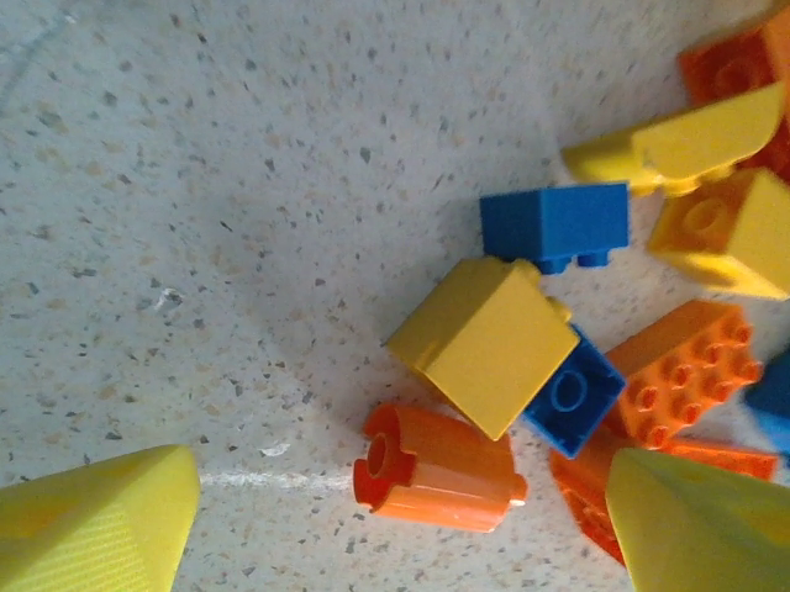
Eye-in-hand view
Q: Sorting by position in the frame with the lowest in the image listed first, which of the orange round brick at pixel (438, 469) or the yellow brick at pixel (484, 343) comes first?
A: The orange round brick.
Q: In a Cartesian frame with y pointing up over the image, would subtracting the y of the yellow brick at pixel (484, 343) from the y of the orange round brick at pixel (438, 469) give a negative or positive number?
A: Negative.
